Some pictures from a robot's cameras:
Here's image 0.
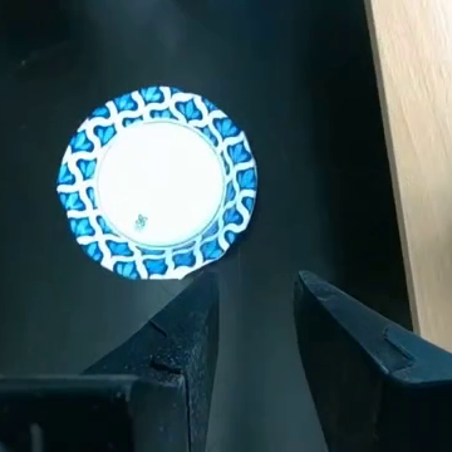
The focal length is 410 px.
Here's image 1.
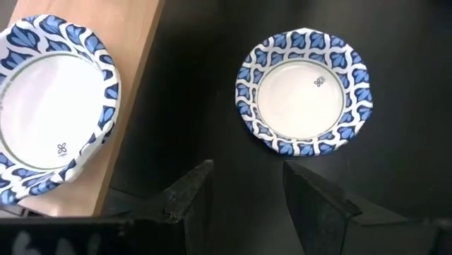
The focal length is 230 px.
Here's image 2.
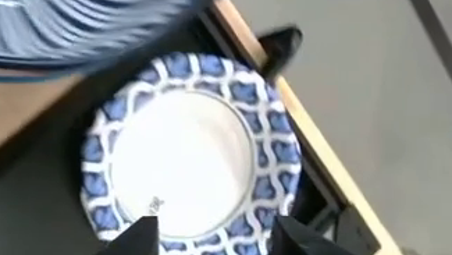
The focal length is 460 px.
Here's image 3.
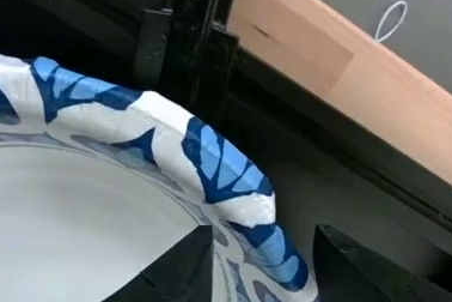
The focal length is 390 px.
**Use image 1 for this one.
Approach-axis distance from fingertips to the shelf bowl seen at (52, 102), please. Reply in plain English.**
15.3 cm in the pointing direction.

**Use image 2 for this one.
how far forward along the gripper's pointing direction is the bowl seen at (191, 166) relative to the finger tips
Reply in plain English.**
28.5 cm.

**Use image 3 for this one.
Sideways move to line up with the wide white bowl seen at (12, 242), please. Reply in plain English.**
Roughly 8.7 cm left.

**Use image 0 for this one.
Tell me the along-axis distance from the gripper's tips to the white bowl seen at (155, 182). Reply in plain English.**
Something like 31.4 cm.

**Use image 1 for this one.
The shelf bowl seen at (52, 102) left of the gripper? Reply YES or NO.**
YES

